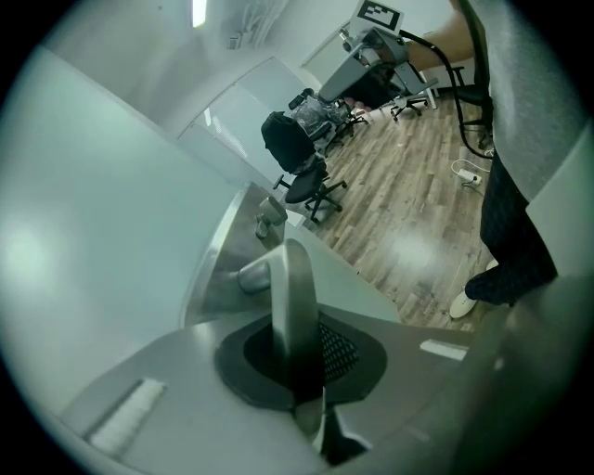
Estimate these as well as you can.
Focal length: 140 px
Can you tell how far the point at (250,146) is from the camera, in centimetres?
Close to 220.8 centimetres.
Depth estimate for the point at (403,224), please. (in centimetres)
The depth is 89.4 centimetres.
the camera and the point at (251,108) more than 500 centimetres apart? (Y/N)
N.
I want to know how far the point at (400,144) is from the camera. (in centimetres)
I'd estimate 122.4 centimetres.
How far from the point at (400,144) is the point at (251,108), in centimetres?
~253.8 centimetres
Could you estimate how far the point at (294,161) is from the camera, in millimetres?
Its depth is about 1416 millimetres.
